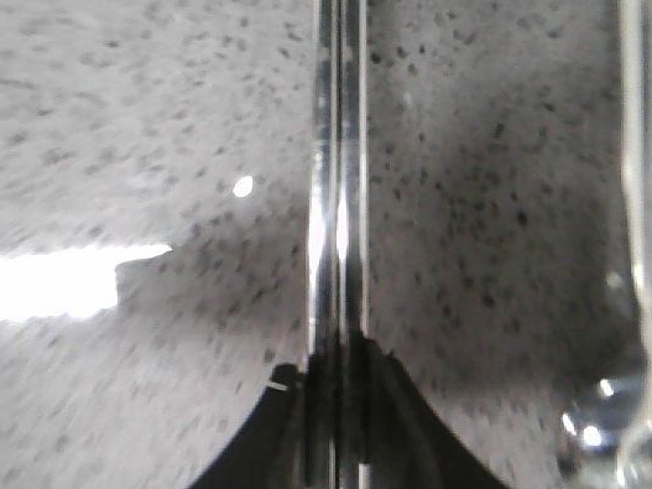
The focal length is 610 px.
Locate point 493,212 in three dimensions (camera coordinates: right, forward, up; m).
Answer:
(0.038, 0.137, 0.007)

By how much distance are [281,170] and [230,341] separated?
1.65 inches

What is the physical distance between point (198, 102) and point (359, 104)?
3.4 centimetres

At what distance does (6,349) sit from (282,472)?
0.305ft

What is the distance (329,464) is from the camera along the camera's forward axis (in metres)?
0.12

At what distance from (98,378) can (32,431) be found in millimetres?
21

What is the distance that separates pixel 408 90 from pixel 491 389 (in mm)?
73

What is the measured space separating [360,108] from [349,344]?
0.05 m

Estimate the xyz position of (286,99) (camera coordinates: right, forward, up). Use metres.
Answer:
(-0.008, 0.130, 0.031)

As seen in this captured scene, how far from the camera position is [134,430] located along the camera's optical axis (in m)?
0.15

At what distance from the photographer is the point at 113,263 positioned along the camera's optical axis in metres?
0.14

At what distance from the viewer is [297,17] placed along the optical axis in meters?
0.12

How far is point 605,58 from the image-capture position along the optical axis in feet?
0.42

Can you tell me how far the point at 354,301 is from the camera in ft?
0.42

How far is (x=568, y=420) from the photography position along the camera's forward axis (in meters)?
0.15

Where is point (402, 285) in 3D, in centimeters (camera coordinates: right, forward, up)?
(1.8, 14.0, -0.9)

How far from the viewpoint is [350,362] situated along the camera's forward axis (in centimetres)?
12.2

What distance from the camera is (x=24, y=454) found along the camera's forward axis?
0.486ft
